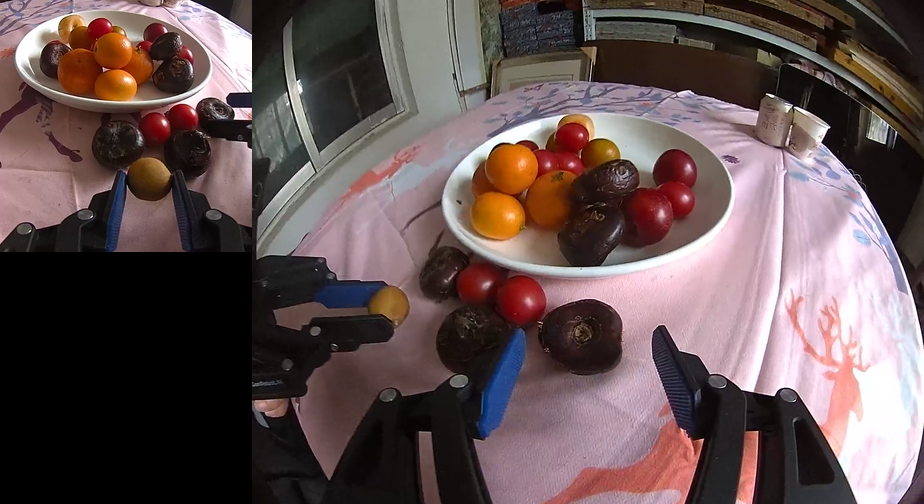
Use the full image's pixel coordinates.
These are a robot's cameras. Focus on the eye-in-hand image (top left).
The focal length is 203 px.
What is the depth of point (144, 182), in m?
0.114
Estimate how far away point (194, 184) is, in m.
0.161
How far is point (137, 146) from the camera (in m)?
0.155
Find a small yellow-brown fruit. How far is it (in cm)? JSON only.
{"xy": [149, 178], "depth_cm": 11.4}
